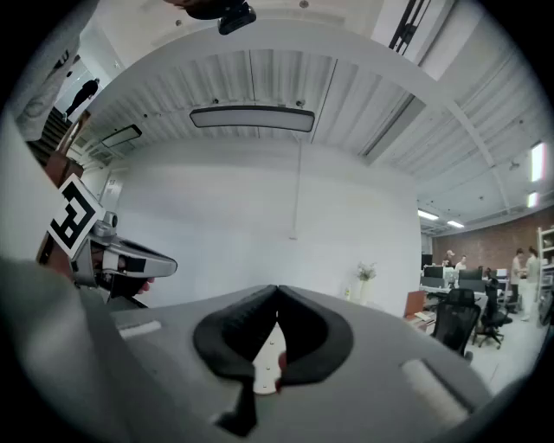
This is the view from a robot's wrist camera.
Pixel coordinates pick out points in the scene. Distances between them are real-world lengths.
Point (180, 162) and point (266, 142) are 1.24 meters apart.
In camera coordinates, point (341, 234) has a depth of 1.35 meters.
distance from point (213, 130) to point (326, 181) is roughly 1.67 meters
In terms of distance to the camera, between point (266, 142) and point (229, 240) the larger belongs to point (266, 142).
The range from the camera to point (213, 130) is 1.49 meters.
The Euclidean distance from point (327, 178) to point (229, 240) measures 1.32 meters.
